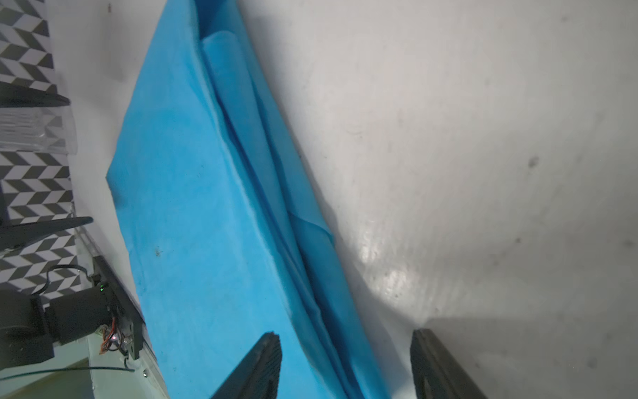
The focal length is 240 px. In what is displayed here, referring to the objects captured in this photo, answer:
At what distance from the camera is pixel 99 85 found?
0.26m

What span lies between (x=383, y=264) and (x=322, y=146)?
0.05m

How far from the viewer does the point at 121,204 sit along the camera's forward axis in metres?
0.23

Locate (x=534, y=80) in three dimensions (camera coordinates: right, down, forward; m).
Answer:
(0.060, -0.031, 0.066)

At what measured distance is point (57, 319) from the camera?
32.5cm

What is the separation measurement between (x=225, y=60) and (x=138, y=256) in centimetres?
21.5

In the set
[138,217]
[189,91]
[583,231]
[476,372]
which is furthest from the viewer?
[138,217]

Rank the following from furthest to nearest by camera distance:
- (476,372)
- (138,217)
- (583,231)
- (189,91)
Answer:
1. (138,217)
2. (189,91)
3. (476,372)
4. (583,231)

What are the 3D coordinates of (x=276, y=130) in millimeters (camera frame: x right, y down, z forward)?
(-19, -29, 107)

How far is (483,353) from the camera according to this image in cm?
8.3

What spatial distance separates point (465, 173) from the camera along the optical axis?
0.254ft

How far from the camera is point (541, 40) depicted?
0.06 meters

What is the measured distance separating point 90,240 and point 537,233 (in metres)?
0.61

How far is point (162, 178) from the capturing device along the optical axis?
16.7 centimetres

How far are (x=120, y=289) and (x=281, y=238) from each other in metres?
0.38

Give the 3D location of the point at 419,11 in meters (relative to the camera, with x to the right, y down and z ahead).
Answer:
(0.033, -0.058, 0.078)

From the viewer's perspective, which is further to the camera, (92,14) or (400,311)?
(92,14)

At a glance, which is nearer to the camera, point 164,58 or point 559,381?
point 559,381

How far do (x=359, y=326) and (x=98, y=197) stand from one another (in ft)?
1.41

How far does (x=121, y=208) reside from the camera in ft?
0.77

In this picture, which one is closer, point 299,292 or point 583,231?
point 583,231

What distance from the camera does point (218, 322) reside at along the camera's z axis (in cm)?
16.0
